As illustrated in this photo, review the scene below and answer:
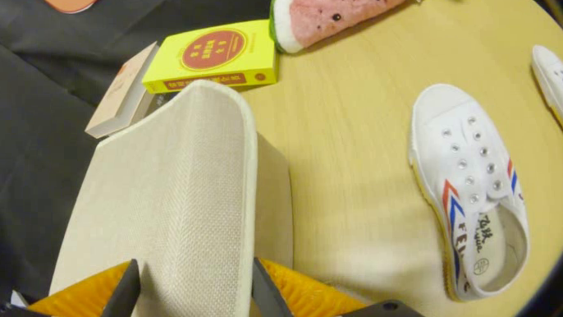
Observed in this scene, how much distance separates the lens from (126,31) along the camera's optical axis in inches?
24.62

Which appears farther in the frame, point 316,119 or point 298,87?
point 298,87

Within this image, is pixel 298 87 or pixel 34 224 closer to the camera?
pixel 298 87

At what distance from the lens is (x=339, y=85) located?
0.384 m

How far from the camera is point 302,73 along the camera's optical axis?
43.6cm

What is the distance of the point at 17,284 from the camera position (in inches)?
19.70

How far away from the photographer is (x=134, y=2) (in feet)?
1.809

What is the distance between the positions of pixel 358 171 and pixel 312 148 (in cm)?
7.7

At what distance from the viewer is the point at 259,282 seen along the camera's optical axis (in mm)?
124

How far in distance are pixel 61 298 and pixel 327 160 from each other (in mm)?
303

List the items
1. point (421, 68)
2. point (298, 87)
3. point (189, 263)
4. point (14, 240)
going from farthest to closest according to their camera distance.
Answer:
point (14, 240) → point (298, 87) → point (421, 68) → point (189, 263)

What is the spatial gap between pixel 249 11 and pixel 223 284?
75.4 cm

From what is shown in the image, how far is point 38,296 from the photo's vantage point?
565mm

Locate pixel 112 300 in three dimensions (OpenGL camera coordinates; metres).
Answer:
(-0.065, -0.072, -0.080)

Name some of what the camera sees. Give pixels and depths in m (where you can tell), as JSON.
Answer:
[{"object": "wooden table", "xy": [352, 172], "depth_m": 0.301}, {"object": "light wooden tabletop", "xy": [352, 131], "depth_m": 0.331}, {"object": "storage box", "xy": [273, 197]}]

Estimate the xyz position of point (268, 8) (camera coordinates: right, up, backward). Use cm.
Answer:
(-0.4, 47.6, -63.3)

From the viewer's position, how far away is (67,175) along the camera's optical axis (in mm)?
736

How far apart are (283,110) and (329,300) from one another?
13.62 inches
